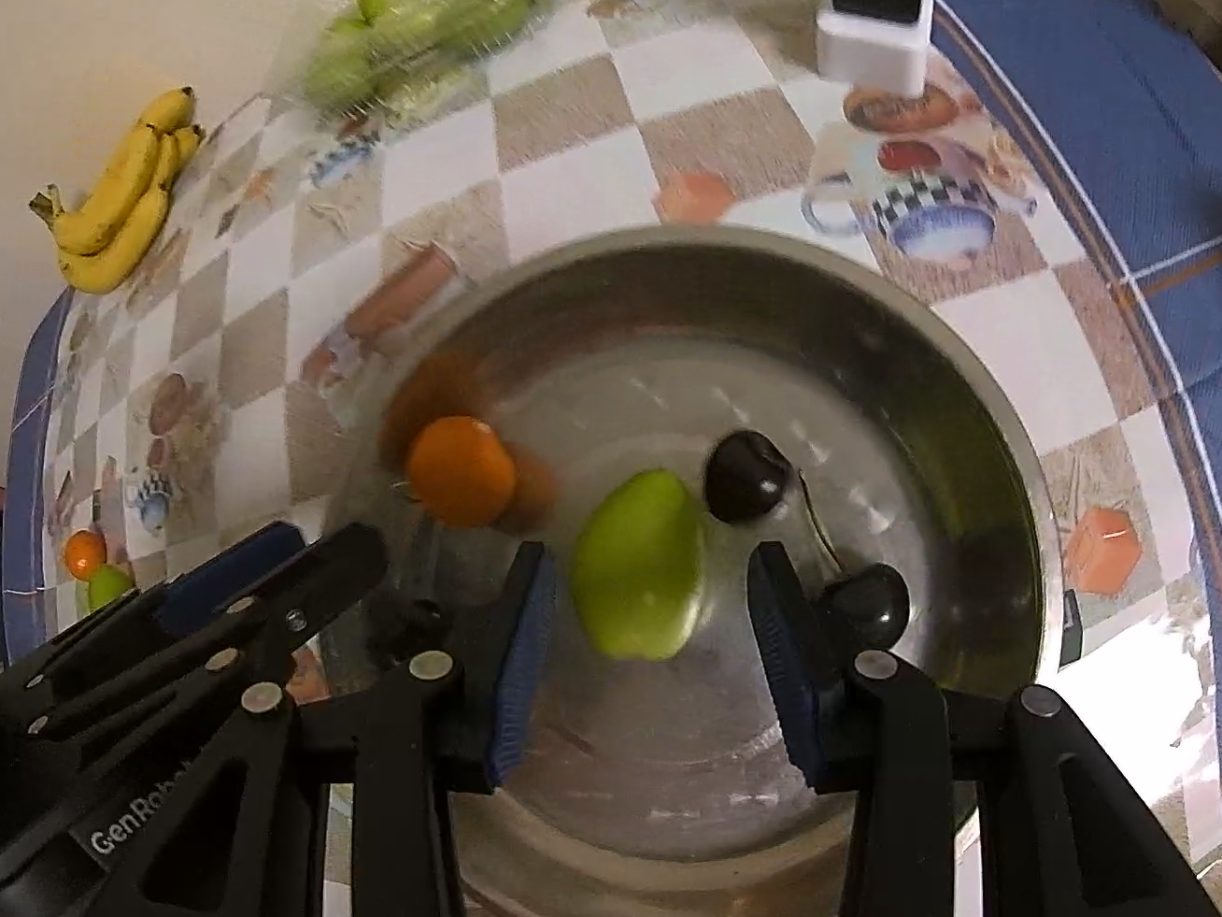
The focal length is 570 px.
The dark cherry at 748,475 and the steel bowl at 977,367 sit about 2.9in from each other.
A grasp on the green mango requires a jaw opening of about 1.6in.
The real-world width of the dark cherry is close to 1.1in.
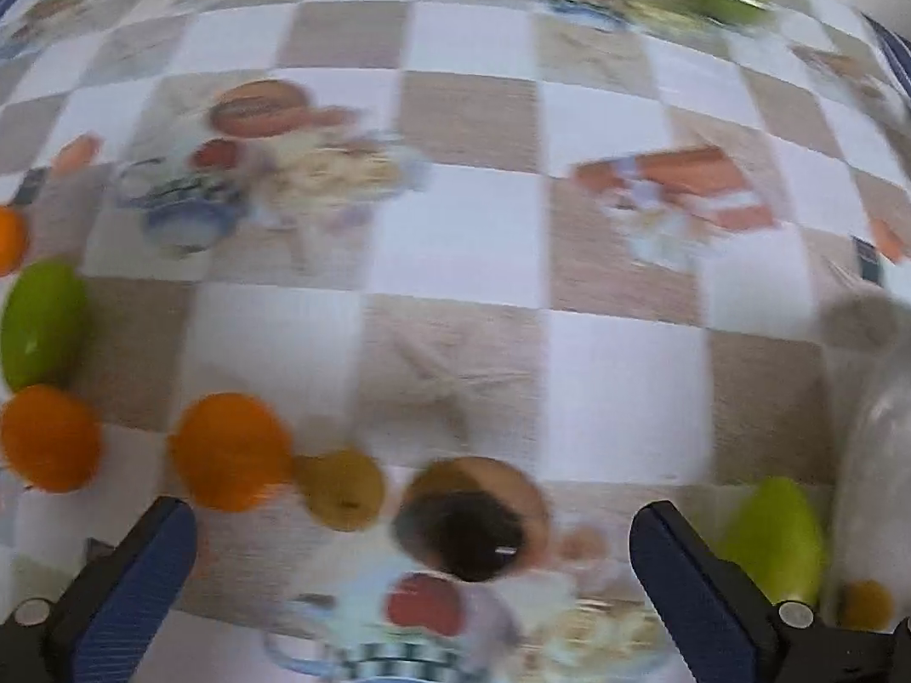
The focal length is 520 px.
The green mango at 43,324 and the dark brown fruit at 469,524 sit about 6.5in from each other.
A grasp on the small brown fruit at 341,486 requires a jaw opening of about 1.0in.
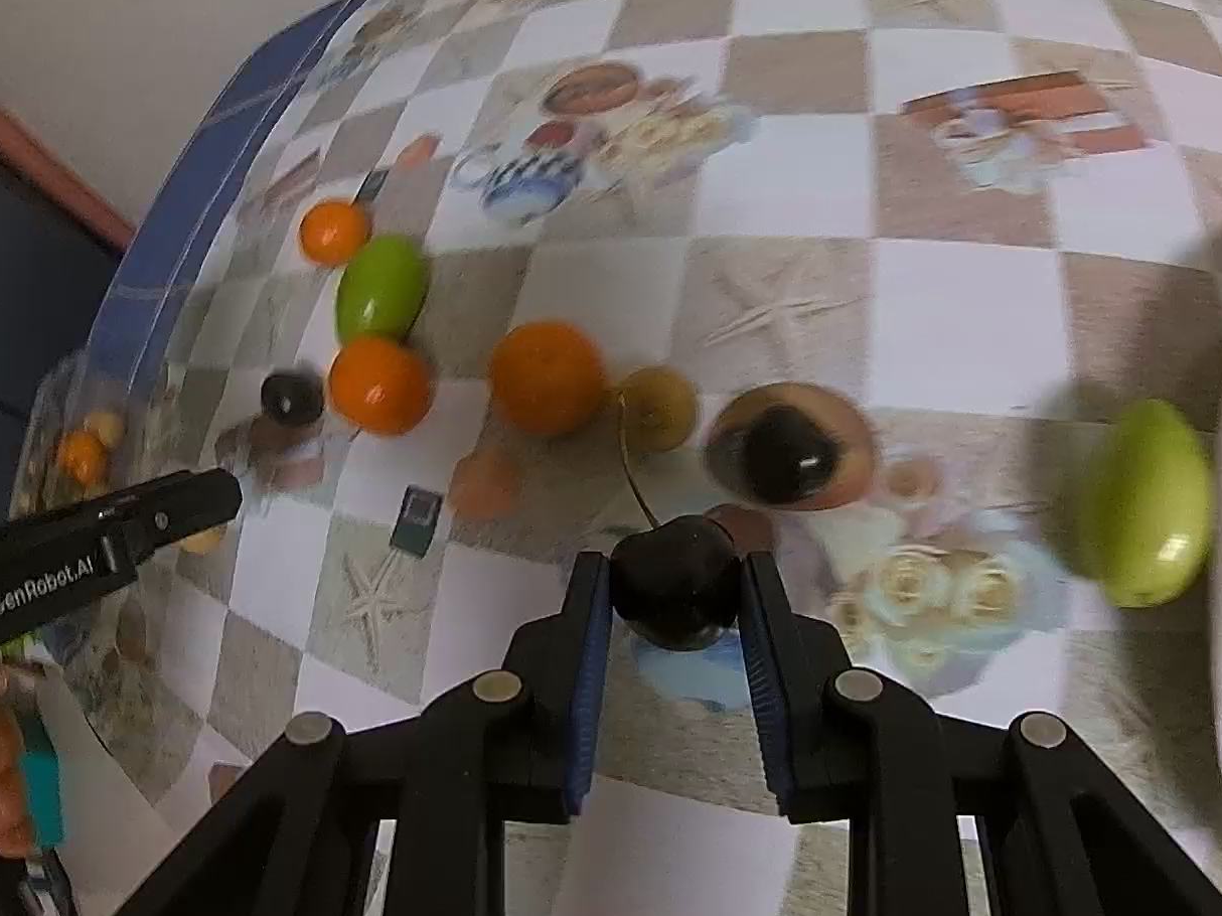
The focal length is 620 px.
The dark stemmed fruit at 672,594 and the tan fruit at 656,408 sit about 2.9in from each other.
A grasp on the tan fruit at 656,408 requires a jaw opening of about 0.9in.
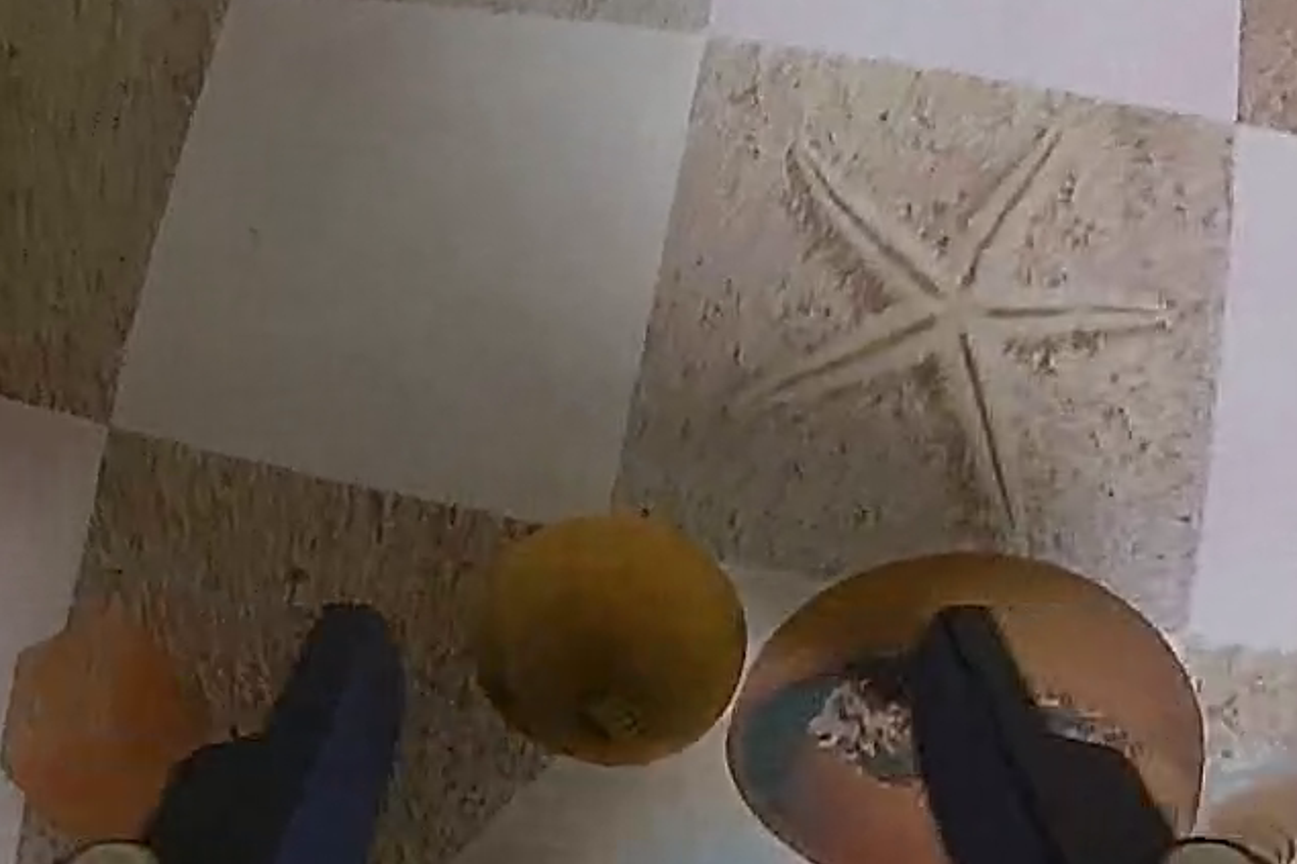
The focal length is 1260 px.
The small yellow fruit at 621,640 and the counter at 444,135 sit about 2.7in from each other.
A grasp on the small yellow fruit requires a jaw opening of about 1.1in.
